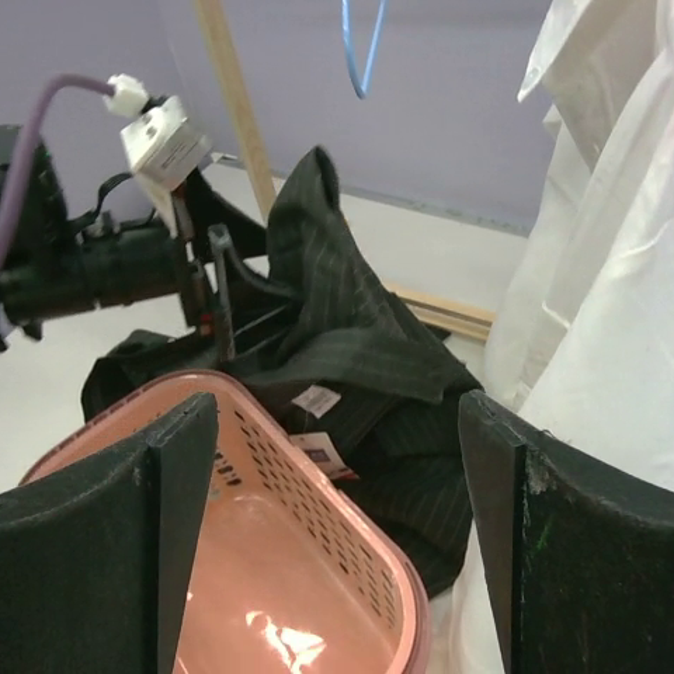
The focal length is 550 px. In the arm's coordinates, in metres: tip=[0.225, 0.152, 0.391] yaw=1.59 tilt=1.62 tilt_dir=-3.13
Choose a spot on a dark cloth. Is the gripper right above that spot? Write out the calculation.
Dark cloth: pixel (353, 343)
Spot straight below the gripper: (410, 619)
Error right in the image ≈ -0.020 m
Error up in the image ≈ 0.156 m
Image right, in the arm's axes = (cos(yaw), sin(yaw)) = (cos(1.59), sin(1.59)) = (-0.019, 1.000)
Image up, in the arm's axes = (-sin(yaw), cos(yaw)) = (-1.000, -0.019)
Move = error right × image right + error up × image up = -0.020 × (-0.019, 1.000) + 0.156 × (-1.000, -0.019) = (-0.156, -0.023) m
Goal = tip + move = (0.225, 0.152) + (-0.156, -0.023) = (0.069, 0.129) m
Distance to move = √((-0.156)² + (-0.023)²) = 0.158 m
Lined up (within 0.02 m)? 0.158 ≥ 0.02, so no
